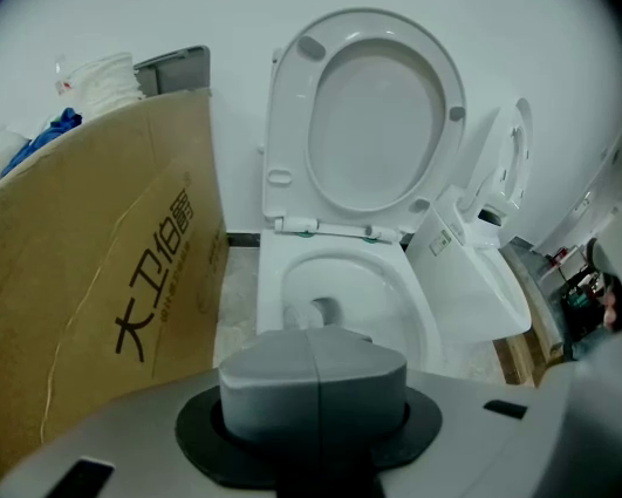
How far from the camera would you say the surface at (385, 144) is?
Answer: 28.0 centimeters
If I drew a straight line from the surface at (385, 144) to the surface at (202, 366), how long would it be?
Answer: 66.4 centimeters
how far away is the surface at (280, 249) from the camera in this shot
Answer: 35.0 centimeters
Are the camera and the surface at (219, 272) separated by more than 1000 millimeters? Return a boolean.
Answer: False
